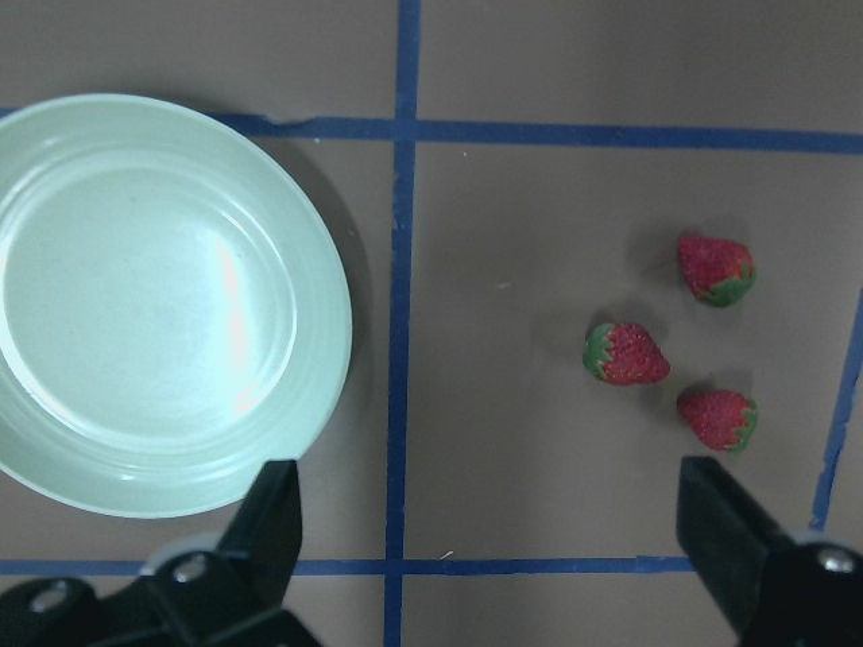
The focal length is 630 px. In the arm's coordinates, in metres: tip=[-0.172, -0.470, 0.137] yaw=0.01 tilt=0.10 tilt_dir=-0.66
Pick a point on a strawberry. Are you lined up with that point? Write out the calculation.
Strawberry: at (622, 356)
Going straight down, the gripper lands at: (448, 316)
Gap right in the picture ≈ 0.080 m
Gap up in the picture ≈ -0.016 m
Picture right, in the arm's axes = (cos(yaw), sin(yaw)) = (cos(0.01), sin(0.01)) = (1.000, 0.010)
Picture up, in the arm's axes = (-sin(yaw), cos(yaw)) = (-0.010, 1.000)
Move = gap right × picture right + gap up × picture up = 0.080 × (1.000, 0.010) + (-0.016) × (-0.010, 1.000) = (0.080, -0.015) m
Target = tip + move = (-0.172, -0.470) + (0.080, -0.015) = (-0.092, -0.485) m
Length of the move = √(0.080² + (-0.015)²) = 0.081 m
Lined up (within 0.02 m)? 0.081 ≥ 0.02, so no
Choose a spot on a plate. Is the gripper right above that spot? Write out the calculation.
Plate: at (175, 317)
Going straight down, the gripper lands at: (448, 316)
Gap right in the picture ≈ -0.129 m
Gap up in the picture ≈ 0.005 m
Picture right, in the arm's axes = (cos(yaw), sin(yaw)) = (cos(0.01), sin(0.01)) = (1.000, 0.010)
Picture up, in the arm's axes = (-sin(yaw), cos(yaw)) = (-0.010, 1.000)
Move = gap right × picture right + gap up × picture up = -0.129 × (1.000, 0.010) + 0.005 × (-0.010, 1.000) = (-0.129, 0.004) m
Target = tip + move = (-0.172, -0.470) + (-0.129, 0.004) = (-0.301, -0.466) m
Length of the move = √((-0.129)² + 0.004²) = 0.129 m
Lined up (within 0.02 m)? 0.129 ≥ 0.02, so no
